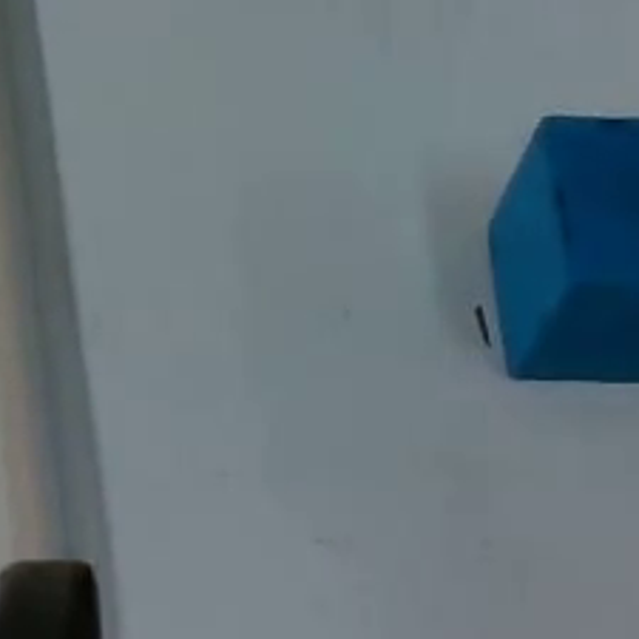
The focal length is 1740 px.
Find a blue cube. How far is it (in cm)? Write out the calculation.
Position in the image: (626, 237)
Opposite edges: (630, 120), (630, 381)
Size in the image = 381 - 120 = 261 px
True size ≈ 6.7 cm
Distance = focal length × true size / size in the image = 1740 × 6.7 / 261 = 44.7 cm
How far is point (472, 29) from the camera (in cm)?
51.9
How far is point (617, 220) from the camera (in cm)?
41.7
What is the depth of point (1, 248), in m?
0.460
